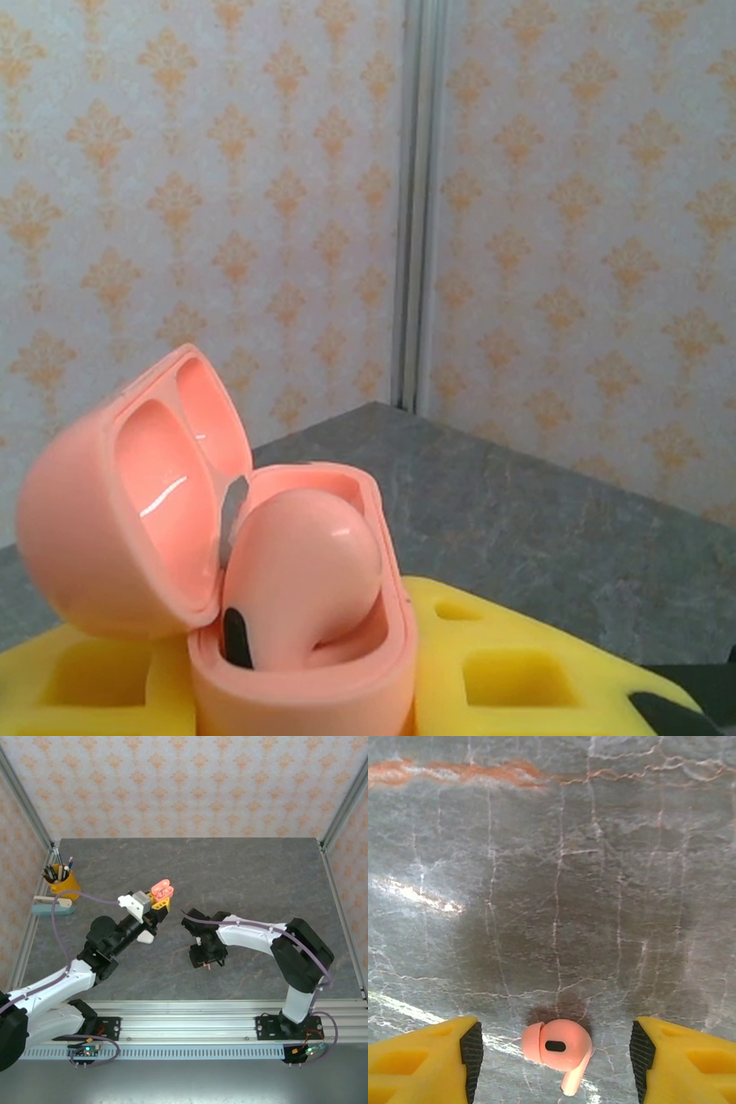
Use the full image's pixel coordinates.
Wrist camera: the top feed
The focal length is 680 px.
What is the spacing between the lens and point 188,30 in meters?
0.595

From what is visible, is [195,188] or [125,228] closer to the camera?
[125,228]

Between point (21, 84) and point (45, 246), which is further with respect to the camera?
point (45, 246)

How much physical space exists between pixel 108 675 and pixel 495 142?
0.801 m

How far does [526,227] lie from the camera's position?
799 millimetres

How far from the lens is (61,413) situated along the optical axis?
1.926 feet

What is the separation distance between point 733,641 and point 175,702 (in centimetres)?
55.6

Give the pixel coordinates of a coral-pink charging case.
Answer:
(304, 681)

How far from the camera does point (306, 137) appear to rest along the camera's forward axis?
2.398 ft

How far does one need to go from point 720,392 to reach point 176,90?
0.599 meters

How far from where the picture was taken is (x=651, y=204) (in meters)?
0.708

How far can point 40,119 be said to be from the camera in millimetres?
515

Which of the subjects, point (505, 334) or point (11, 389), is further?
point (505, 334)

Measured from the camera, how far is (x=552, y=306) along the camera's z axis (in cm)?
80.2

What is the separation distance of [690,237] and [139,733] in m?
0.732

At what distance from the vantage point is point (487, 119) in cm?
79.8

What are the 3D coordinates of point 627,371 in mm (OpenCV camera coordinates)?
(278, 5, 762)

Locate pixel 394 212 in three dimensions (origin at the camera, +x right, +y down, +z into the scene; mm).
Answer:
(33, -199, 873)
